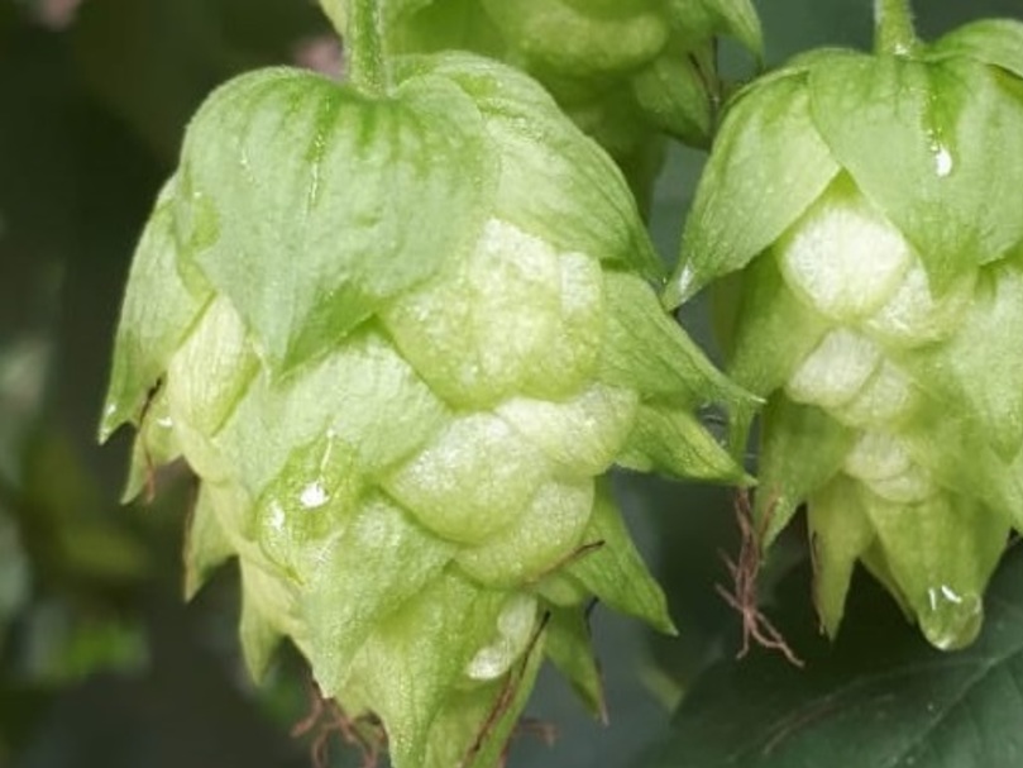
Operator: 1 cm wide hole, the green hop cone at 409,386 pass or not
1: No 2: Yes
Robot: 1
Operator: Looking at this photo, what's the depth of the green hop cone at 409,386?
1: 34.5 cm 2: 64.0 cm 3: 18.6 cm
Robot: 3
